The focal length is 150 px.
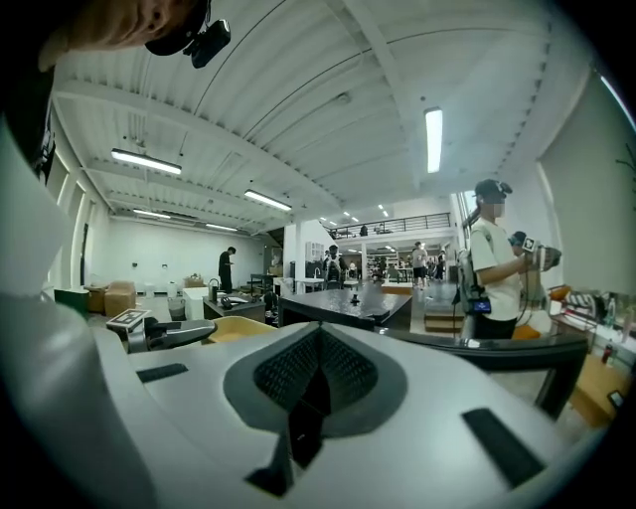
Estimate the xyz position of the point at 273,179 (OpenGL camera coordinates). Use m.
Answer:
(-0.889, 1.363, -2.597)

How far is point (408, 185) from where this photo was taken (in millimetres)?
2632

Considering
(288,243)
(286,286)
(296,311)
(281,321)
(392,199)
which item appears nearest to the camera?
(296,311)

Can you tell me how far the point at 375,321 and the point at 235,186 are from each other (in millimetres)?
3446

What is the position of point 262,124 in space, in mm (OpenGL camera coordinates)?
(-681, 1488, -1385)

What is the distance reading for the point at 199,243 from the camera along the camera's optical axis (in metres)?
4.295

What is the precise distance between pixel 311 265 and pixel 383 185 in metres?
2.719

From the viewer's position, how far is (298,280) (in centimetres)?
399.8

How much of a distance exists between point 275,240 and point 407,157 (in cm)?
436.8

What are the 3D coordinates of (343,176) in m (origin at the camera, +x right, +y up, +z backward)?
(0.401, 1.368, -2.541)

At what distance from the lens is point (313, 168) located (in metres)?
2.315

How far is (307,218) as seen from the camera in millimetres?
4144

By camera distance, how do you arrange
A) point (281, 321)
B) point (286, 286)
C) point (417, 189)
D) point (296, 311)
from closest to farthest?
point (296, 311)
point (281, 321)
point (417, 189)
point (286, 286)

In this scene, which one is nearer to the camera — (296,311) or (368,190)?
(296,311)

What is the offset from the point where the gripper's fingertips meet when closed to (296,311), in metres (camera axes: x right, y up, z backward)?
(-0.065, -0.123, -0.317)

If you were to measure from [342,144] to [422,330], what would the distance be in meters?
3.020

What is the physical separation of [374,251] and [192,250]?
20.750 feet

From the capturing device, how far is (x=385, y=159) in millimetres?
1999

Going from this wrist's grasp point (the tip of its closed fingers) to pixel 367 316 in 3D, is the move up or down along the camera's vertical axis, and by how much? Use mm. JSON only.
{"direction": "down", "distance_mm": 69}

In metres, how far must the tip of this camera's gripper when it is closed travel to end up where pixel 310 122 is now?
2.018

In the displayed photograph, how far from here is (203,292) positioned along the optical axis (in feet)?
7.938

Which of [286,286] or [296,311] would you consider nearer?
[296,311]

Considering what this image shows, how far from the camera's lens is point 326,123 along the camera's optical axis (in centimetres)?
142.6

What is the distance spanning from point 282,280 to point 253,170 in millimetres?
2854

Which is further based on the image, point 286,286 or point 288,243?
point 288,243

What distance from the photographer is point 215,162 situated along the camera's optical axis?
75.61 inches

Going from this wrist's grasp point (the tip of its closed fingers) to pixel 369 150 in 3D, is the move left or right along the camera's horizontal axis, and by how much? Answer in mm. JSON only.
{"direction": "right", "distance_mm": 684}
